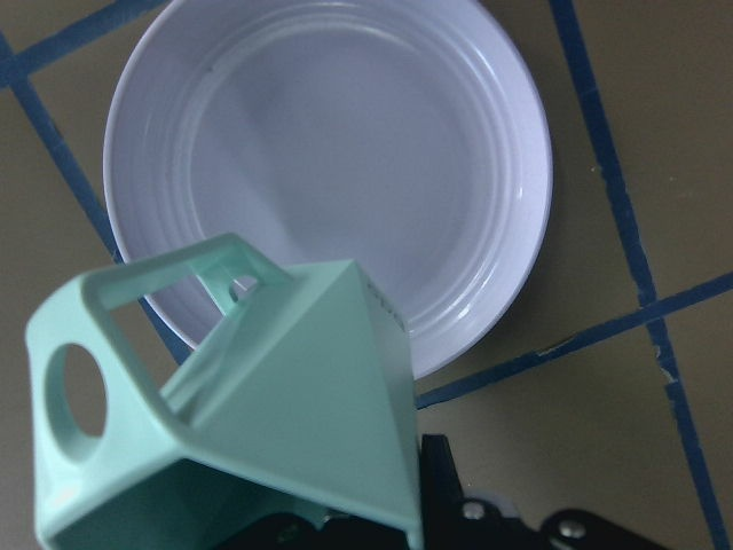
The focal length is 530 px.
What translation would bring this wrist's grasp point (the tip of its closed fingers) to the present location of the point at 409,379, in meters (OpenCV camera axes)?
(0.001, -0.023, 0.017)

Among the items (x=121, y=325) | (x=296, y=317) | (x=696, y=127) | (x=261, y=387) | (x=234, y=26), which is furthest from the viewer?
(x=121, y=325)

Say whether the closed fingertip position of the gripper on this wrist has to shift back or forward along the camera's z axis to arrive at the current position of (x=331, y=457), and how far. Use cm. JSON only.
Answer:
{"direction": "back", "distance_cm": 4.2}

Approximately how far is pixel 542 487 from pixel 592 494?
0.032 meters

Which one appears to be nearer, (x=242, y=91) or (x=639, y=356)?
(x=242, y=91)

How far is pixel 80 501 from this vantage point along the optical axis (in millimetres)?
114

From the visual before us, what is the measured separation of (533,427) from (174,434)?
9.96 inches

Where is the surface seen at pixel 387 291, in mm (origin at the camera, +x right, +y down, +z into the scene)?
(9, 7, 275)

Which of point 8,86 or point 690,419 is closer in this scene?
point 8,86

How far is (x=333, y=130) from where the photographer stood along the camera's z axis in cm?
25.2

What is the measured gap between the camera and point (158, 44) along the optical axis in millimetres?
225

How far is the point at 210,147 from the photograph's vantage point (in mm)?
251

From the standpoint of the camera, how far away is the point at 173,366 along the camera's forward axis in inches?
11.63

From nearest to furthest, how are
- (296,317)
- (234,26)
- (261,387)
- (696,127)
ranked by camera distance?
(261,387) < (296,317) < (234,26) < (696,127)

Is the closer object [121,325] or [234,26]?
[234,26]

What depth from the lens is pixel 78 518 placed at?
11.8 centimetres

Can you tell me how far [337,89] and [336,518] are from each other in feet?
0.626

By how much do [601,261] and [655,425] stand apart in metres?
0.109

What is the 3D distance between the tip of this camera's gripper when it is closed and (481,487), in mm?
183

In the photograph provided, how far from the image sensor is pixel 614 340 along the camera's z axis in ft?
0.953

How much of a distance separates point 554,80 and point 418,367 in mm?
152

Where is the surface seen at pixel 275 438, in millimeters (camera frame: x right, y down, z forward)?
(-20, 34, 112)

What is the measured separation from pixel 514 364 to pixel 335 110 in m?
0.166

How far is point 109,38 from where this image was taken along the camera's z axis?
0.242 metres

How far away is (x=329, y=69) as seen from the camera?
9.58 inches

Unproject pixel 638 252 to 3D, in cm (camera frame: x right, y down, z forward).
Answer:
(13.9, -1.3, 27.5)

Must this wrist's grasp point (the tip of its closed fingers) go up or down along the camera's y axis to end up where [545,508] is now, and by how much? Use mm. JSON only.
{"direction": "down", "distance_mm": 84}
